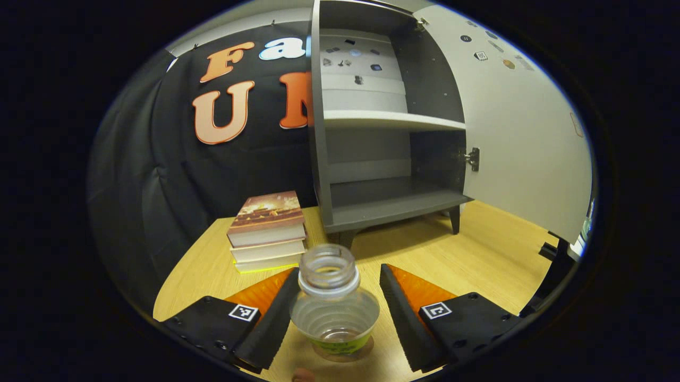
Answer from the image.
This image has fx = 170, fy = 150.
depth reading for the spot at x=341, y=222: 12 inches
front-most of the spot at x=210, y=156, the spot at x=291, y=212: The spot at x=291, y=212
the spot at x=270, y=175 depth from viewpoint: 27 inches
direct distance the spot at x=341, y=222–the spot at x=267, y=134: 22 inches
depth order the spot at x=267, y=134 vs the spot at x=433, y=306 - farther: The spot at x=267, y=134
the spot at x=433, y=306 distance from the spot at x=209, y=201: 36 inches
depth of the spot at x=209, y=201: 26 inches
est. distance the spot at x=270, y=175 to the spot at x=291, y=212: 15 inches
